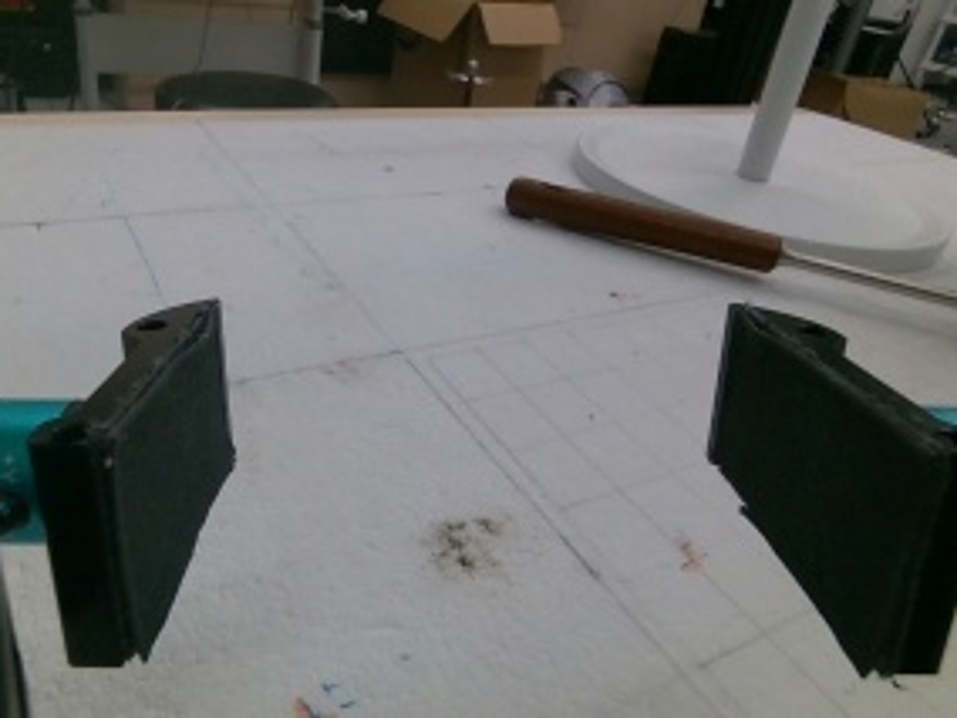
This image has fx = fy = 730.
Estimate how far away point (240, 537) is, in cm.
15.9
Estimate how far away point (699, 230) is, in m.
0.33
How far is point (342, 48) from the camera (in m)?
2.38
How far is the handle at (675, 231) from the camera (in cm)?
32.1
